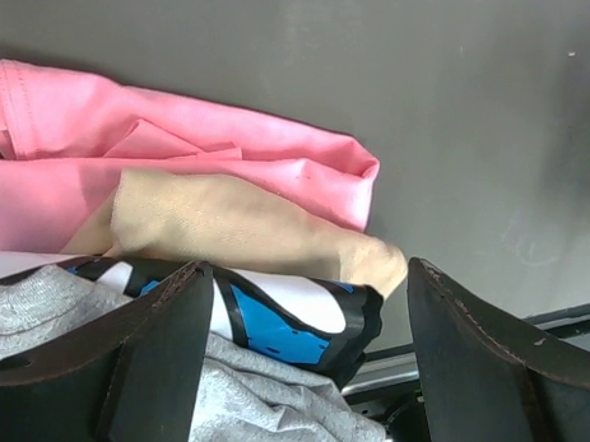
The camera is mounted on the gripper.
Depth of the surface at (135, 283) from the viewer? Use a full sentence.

Measured from the camera, the surface at (135, 283) is 22.3 centimeters away.

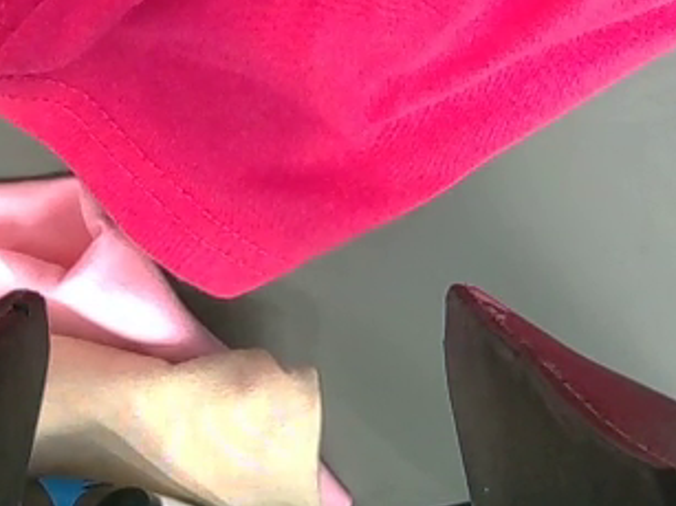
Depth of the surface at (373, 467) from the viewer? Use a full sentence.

Measured from the camera, the surface at (373, 467) is 32.7 centimeters away.

